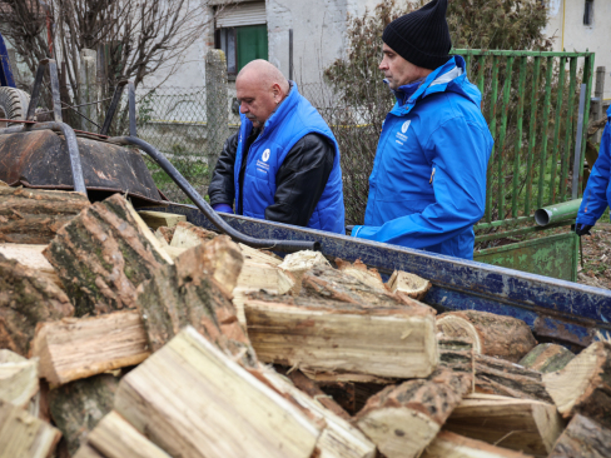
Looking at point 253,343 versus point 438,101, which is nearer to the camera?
point 253,343

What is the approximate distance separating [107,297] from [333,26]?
843 centimetres

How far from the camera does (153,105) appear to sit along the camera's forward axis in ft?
36.8

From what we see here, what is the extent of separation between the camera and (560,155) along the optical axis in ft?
18.1

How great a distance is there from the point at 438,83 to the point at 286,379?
1732 millimetres

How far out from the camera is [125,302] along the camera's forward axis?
1614mm

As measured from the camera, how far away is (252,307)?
1.57 metres

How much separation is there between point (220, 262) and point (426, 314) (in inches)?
19.6

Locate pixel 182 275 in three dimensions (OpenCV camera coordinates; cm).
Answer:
(-29, 11, 149)

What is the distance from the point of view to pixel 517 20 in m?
6.82

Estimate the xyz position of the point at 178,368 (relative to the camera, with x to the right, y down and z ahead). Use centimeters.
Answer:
(-25, 27, 123)

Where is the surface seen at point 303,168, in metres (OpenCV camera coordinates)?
(-0.01, -0.31, 3.20)

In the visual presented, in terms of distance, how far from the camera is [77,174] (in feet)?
8.07

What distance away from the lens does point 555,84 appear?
21.7ft

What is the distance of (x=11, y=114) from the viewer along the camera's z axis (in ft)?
12.0

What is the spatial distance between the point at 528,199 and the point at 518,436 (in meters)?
3.77

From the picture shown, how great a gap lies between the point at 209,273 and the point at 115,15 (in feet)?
21.1

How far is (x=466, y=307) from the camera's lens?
2.12 meters

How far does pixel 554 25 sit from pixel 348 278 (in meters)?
12.7

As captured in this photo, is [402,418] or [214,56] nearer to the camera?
[402,418]

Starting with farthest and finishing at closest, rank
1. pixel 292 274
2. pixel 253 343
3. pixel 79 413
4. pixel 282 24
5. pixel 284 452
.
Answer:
pixel 282 24
pixel 292 274
pixel 253 343
pixel 79 413
pixel 284 452

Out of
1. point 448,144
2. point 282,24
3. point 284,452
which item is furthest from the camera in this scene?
point 282,24

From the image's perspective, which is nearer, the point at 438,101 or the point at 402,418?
the point at 402,418
